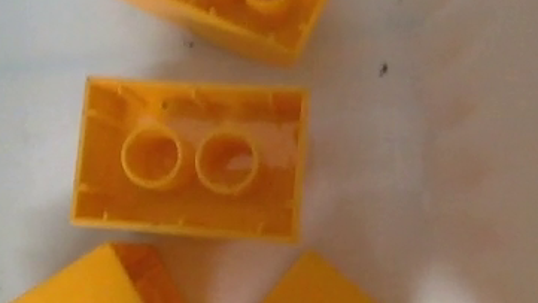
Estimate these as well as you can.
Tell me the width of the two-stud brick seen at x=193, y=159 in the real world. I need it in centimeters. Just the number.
3
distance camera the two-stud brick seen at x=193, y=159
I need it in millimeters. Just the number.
125
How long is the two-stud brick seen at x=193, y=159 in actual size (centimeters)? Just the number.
5
